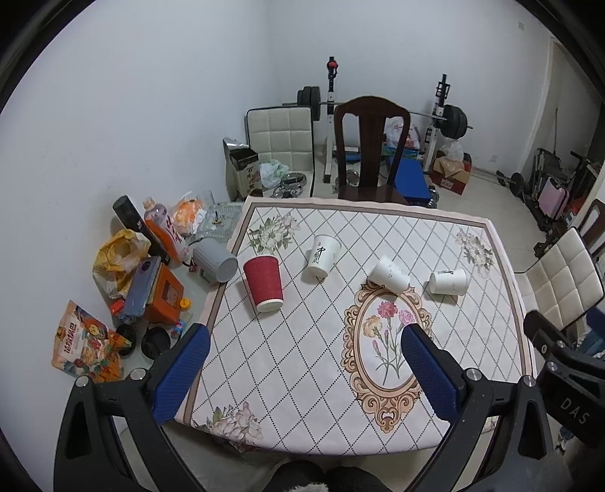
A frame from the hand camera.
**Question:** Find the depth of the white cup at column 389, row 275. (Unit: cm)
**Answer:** Depth: 50.2 centimeters.

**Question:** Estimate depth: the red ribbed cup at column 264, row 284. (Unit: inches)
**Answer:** Somewhere near 19.5 inches.

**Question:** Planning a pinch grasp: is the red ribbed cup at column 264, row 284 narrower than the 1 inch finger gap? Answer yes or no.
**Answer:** no

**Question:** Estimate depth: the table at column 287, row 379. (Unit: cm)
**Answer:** Close to 43.1 centimeters.

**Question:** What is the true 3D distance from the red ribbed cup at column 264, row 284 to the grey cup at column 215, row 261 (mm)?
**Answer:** That's roughly 139 millimeters.

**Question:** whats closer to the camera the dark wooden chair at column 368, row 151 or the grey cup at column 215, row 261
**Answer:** That's the grey cup.

